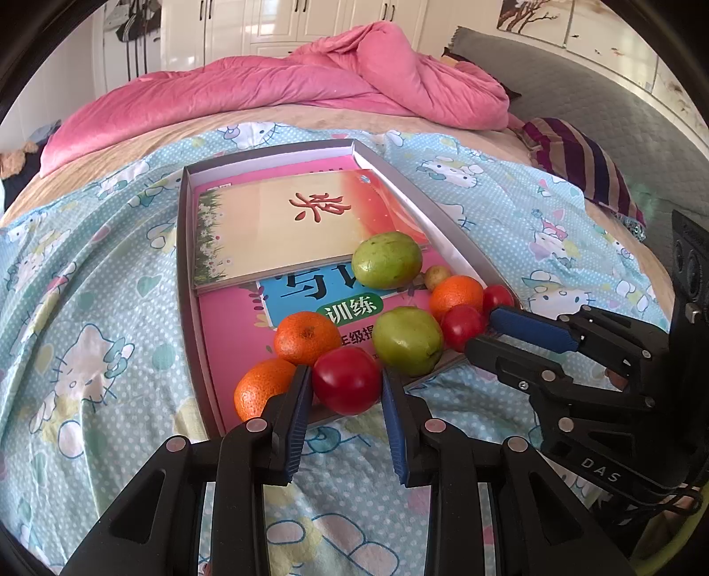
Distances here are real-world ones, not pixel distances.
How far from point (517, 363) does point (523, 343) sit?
0.092 metres

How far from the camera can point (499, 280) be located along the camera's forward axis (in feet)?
0.646

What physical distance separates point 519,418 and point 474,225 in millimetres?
206

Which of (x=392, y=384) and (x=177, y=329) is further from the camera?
(x=177, y=329)

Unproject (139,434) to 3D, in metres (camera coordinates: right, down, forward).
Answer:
(-0.125, 0.078, 0.113)

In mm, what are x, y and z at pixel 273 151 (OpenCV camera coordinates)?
(-94, -188, 291)

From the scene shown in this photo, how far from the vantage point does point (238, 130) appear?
0.326 meters

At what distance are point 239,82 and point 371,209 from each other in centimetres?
55.1

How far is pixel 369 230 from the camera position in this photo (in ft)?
0.777

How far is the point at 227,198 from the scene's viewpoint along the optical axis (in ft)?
0.800

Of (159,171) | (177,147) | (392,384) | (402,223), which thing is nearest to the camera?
(392,384)

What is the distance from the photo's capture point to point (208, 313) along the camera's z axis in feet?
0.585

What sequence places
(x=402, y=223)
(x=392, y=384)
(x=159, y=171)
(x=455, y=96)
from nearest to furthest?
(x=392, y=384), (x=402, y=223), (x=159, y=171), (x=455, y=96)

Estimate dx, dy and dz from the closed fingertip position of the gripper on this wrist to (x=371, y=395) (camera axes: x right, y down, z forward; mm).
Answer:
(10, 5, -17)

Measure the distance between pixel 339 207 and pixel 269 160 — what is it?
5.07 inches

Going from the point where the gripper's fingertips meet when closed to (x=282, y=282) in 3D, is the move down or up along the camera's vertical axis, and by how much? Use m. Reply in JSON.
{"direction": "up", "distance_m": 0.051}

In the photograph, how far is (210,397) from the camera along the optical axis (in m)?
0.139

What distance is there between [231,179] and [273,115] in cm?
32.4

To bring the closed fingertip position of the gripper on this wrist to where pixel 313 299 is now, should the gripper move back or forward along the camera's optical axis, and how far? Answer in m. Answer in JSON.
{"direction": "forward", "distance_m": 0.066}

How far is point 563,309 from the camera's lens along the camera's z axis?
211mm

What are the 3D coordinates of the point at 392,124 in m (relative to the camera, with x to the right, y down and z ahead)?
(0.097, -0.400, 0.510)

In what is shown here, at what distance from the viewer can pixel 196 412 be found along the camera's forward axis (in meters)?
0.130

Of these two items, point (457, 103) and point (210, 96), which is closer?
point (210, 96)

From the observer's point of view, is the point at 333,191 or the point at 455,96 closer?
the point at 333,191

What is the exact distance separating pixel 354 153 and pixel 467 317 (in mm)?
286

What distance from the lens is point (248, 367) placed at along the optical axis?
0.159m

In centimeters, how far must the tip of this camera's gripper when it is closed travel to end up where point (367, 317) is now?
6.9
